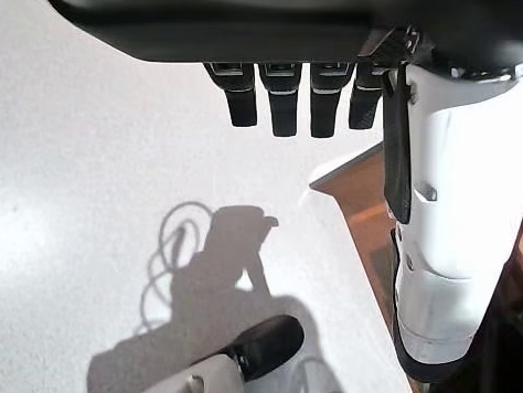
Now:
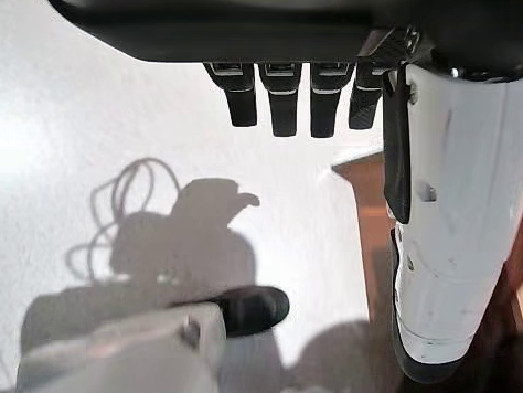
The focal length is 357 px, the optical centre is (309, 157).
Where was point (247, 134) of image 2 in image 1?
[222, 179]
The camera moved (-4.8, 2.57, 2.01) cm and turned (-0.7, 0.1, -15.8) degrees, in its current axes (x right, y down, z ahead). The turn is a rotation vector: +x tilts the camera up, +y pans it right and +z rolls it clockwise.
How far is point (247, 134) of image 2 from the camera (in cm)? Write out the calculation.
Match in image 1: (222, 179)
Lens distortion: small
Without the rotation = (222, 179) rotated by (0.7, -0.1, 15.8) degrees = (219, 150)
Parallax in x = 219 − 247 = -28 px
Pixels from centre = 219 − 309 = -90 px
Depth = (focal length × move right − pixels from centre × move ahead) ÷ parallax = (357 × (-4.8) − (-90) × 2.01) ÷ (-28) = (-1713.6 − (-180.9)) ÷ (-28) = -1532.7 ÷ (-28) = 54.7 cm
